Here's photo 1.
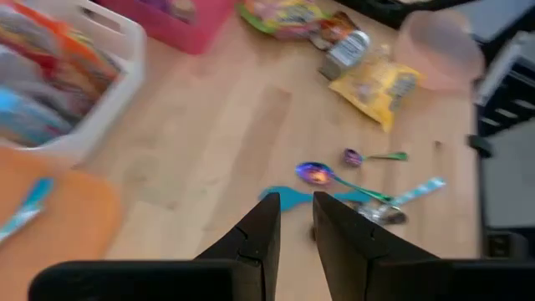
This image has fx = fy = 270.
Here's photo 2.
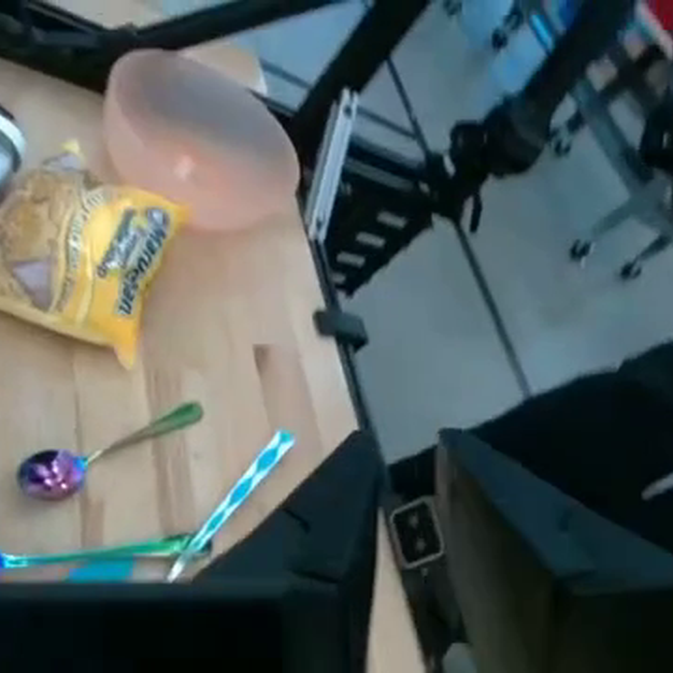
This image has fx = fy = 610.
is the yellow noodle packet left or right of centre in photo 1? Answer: right
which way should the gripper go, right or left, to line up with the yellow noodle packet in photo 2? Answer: left
